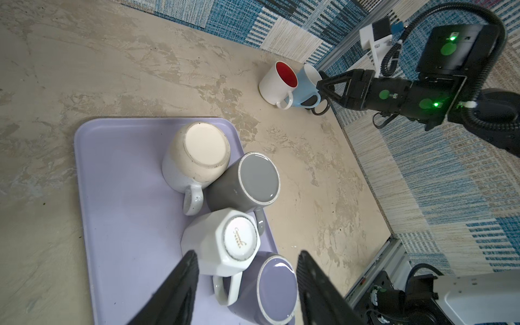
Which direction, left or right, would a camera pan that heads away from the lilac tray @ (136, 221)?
right
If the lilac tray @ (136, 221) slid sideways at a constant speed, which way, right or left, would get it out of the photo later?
right
